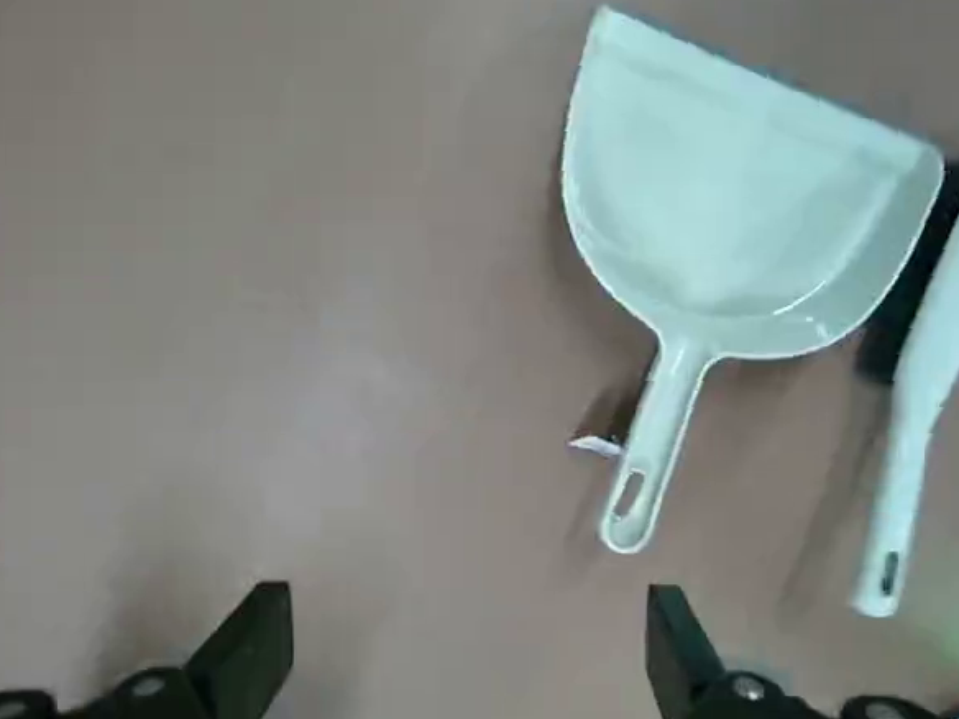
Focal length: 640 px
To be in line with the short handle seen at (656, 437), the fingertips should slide 9.4 centimetres to the right.
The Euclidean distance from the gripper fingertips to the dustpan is 34.2 centimetres.
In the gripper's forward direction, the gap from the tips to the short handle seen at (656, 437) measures 23.3 centimetres.
